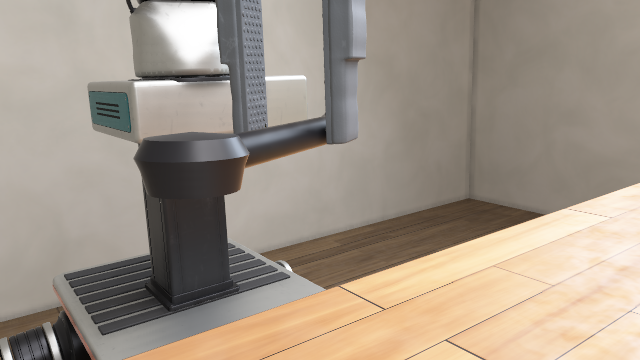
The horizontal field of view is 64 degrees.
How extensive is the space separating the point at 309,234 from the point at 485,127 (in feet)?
5.202

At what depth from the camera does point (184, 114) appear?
26.63 inches

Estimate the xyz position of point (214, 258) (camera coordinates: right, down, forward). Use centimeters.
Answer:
(-16.9, 12.6, 81.4)

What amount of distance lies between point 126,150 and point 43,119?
36.1 centimetres

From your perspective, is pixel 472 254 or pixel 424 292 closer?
pixel 424 292

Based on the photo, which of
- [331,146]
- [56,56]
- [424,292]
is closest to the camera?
[424,292]

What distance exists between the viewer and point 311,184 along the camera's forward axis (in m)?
2.992

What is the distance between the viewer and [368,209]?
3.296m

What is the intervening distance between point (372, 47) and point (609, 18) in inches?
53.32

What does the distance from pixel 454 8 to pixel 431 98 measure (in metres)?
0.638

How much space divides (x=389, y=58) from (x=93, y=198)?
1.922 m

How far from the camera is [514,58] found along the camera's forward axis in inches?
134.74

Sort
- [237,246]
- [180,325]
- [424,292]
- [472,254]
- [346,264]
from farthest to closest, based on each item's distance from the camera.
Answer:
[346,264], [237,246], [180,325], [472,254], [424,292]

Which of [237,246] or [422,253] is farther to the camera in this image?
[422,253]

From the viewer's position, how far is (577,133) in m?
3.155

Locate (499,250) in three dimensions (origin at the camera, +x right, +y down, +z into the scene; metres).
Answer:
(0.244, 0.096, 0.691)

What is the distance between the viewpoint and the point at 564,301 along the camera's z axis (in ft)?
1.760

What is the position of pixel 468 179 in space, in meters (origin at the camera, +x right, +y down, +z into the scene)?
(1.129, -0.004, 3.868)

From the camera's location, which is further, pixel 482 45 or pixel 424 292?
pixel 482 45

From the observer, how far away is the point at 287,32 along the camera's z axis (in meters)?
2.744

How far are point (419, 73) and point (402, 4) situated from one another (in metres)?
0.459

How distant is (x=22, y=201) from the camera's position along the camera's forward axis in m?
2.116

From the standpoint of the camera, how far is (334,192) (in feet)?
10.188
